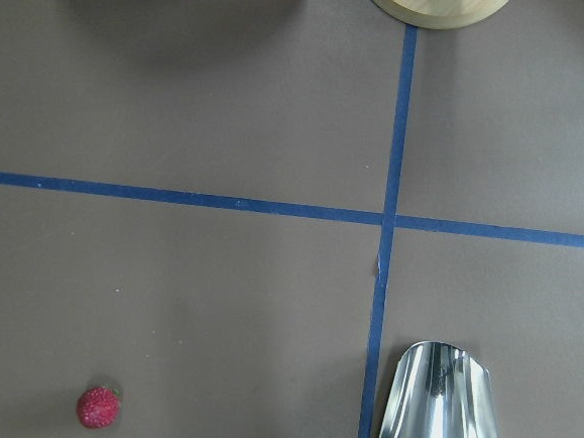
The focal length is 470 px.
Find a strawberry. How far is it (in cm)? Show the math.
Pixel: (98, 406)
Opposite edges: (98, 387), (98, 427)
Size in the image = 427 - 387 = 40 px
Real size ~ 3.0 cm
Distance from the camera = focal length * real size / size in the image = 470 * 3.0 / 40 = 35.2 cm
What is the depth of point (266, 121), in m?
0.380
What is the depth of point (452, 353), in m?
0.373
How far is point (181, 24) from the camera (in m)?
0.380
